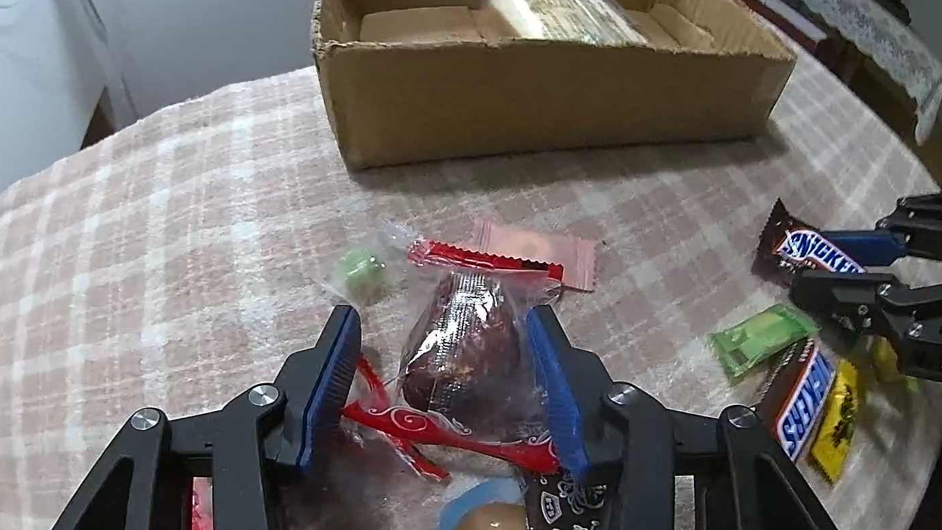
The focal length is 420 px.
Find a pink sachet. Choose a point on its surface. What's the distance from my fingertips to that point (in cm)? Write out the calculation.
Where the fingertips would meet: pixel (442, 316), depth ≈ 13.1 cm
Pink sachet: pixel (493, 238), depth ≈ 15.9 cm
Forward = object depth - fingertip depth = 15.9 - 13.1 = 2.8 cm
Right of the fingertips ≈ 2.0 cm
Down from the fingertips ≈ -2.3 cm
Straight-line distance = √(forward² + right² + down²) = √(2.8² + 2.0² + (-2.3)²) = 4.1 cm
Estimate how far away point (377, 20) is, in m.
0.269
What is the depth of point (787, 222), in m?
0.149
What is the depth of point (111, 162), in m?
0.190
